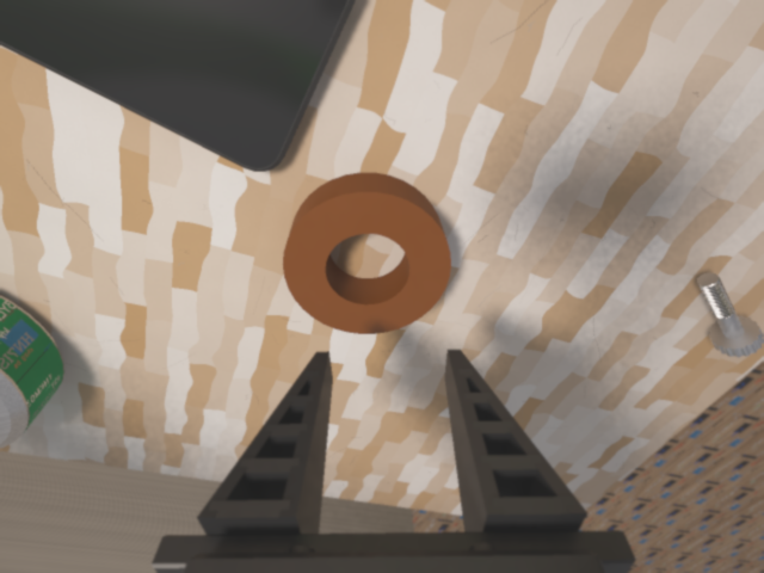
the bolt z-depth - 0.190 m
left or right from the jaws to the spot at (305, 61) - left
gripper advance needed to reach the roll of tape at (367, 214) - 0.037 m
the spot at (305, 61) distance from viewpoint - 0.126 m
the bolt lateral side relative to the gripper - right
